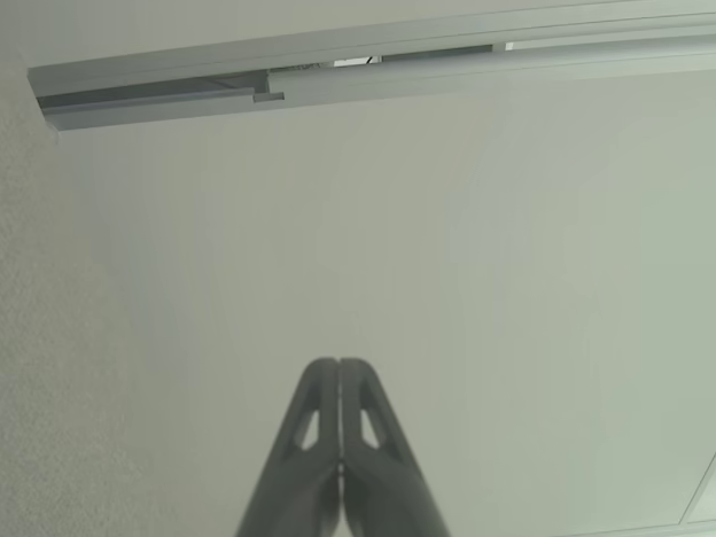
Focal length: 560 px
**Question:** Compute the norm of the vector from the surface at 33,536 to the surface at 368,263. Roughly is fine.
**Answer:** It's about 57 centimeters.

**Question:** Please tell me the depth of the surface at 549,13 as seen from the camera. Roughly is fine.
**Answer:** Looks like 63 centimeters.

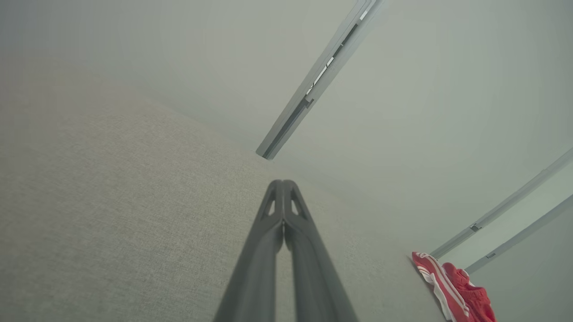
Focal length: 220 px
**Question:** Compute the norm of the vector from the surface at 104,247 to the surface at 173,273. Roughly is fine.
**Answer:** It's about 6 centimeters.

**Question:** Please tell me the depth of the surface at 104,247 as seen from the camera. Roughly is fine.
**Answer:** Looks like 17 centimeters.

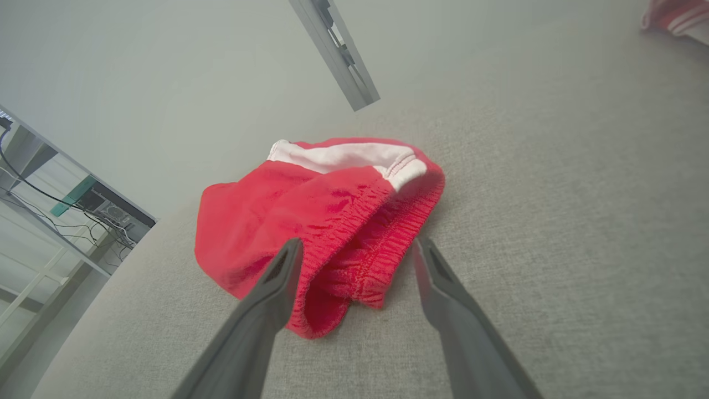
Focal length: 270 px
**Question:** Compute the norm of the vector from the surface at 177,163 to the surface at 133,198. Roughly is fine.
**Answer:** It's about 33 centimeters.

**Question:** Please tell me the depth of the surface at 489,162 as seen from the camera. Roughly is fine.
**Answer:** Looks like 17 centimeters.

